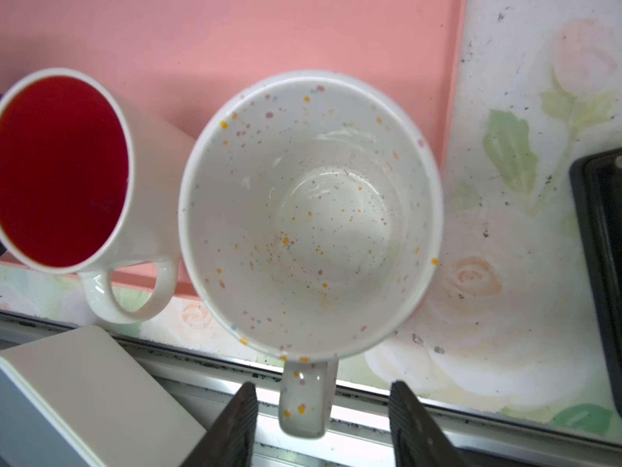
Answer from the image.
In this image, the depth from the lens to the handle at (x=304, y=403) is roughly 0.093 meters.
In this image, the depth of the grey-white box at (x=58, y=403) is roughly 0.154 meters.
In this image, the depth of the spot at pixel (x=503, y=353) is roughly 0.157 meters.
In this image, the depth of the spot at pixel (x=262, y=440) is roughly 0.191 meters.
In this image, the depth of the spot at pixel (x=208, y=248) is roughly 0.102 meters.
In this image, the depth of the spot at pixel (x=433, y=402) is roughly 0.166 meters.
